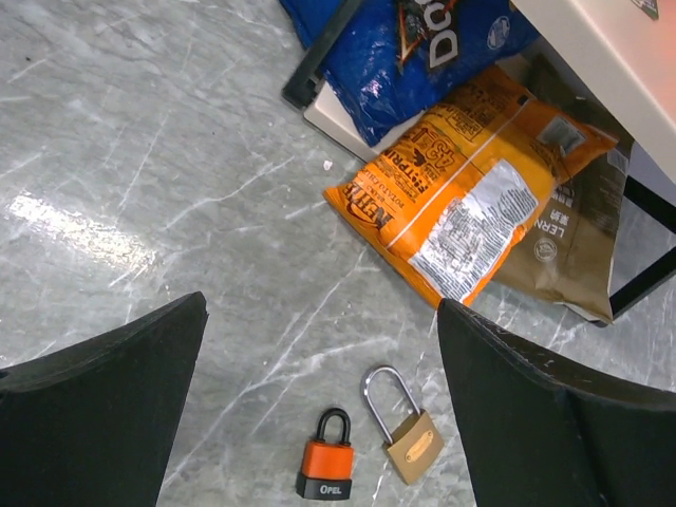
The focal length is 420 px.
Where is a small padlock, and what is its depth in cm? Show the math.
Pixel: (414, 446)
Edge pixels: (371, 369), (427, 468)
Span in the image = sqrt((427 - 371)**2 + (468 - 369)**2) = 114 px
True span ~ 11.4 cm
Distance = focal length * true span / span in the image = 420 * 11.4 / 114 = 42.0 cm
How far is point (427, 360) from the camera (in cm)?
43.2
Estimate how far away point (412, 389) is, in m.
0.421
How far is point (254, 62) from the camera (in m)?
0.368
